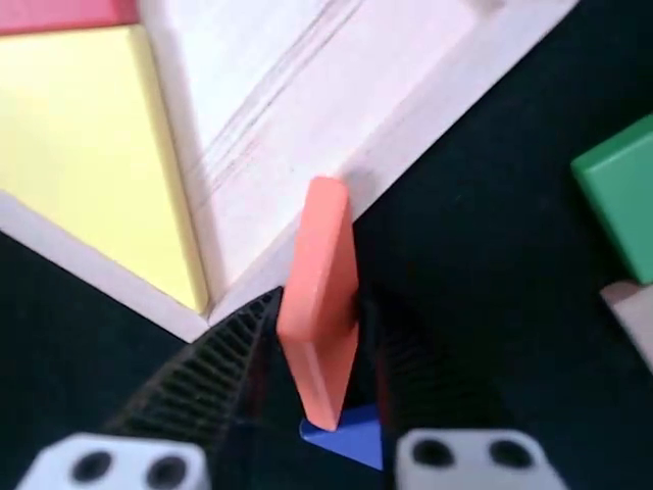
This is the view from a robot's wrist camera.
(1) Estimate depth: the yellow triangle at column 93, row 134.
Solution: Roughly 10 centimeters.
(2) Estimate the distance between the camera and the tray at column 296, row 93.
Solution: Roughly 10 centimeters.
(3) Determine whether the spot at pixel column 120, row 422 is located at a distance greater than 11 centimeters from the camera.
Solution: No.
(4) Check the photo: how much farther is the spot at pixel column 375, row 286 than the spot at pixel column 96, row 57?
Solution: Roughly 3 centimeters.
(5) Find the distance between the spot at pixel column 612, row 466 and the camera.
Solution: Roughly 15 centimeters.
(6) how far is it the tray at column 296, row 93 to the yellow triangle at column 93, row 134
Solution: Roughly 5 centimeters.
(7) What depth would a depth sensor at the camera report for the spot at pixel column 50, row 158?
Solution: Roughly 10 centimeters.
